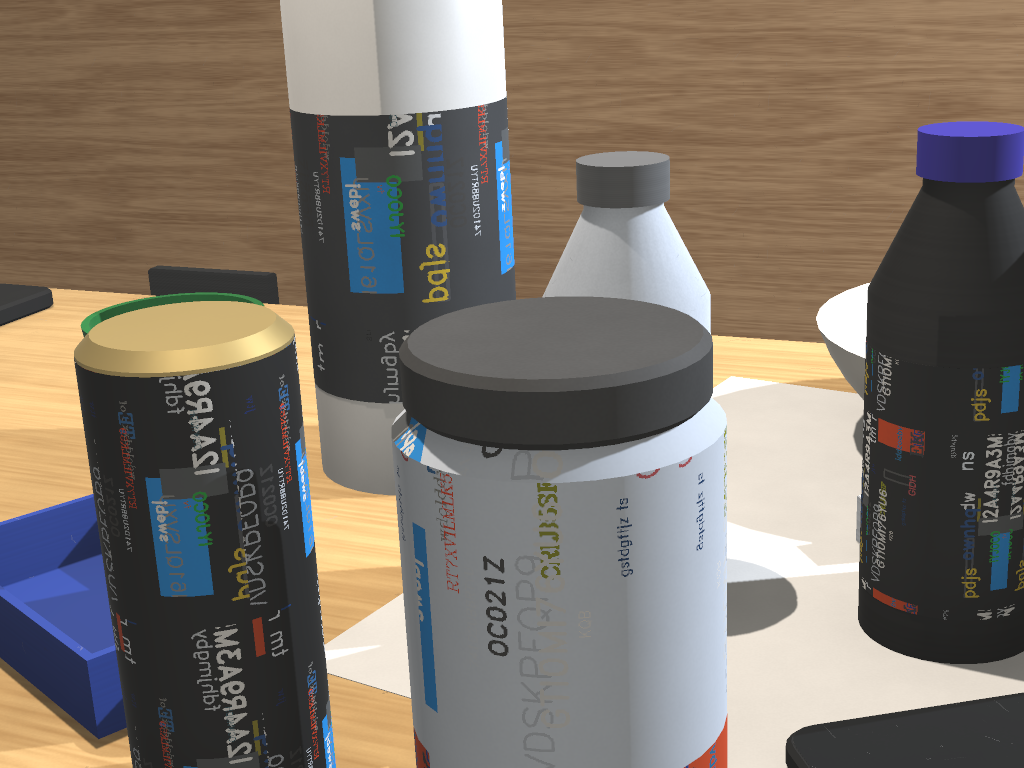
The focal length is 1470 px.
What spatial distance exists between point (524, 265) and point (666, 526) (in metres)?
2.856

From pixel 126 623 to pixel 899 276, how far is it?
238 mm

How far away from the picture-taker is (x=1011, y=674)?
44.3 centimetres

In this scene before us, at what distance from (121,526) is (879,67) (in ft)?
8.531

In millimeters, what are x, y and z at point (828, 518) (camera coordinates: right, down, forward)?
(121, 51, 560)

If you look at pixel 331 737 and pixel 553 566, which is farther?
pixel 331 737

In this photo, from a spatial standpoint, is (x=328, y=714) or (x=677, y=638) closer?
(x=677, y=638)

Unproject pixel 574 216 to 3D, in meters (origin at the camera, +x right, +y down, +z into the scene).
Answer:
(0.131, -0.350, 3.066)

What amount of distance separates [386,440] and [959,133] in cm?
26.8

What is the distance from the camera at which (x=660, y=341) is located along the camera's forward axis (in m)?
0.310

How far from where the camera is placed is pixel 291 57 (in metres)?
0.570

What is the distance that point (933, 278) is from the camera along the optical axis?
1.384 feet

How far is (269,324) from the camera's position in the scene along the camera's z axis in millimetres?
355

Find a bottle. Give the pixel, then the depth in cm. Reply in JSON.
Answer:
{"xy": [948, 409], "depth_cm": 42.6}

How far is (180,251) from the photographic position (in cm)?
345.8

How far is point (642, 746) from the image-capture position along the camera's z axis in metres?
0.312

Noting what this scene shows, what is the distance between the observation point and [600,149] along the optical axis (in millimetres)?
3000

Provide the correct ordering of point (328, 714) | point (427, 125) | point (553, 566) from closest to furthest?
point (553, 566), point (328, 714), point (427, 125)
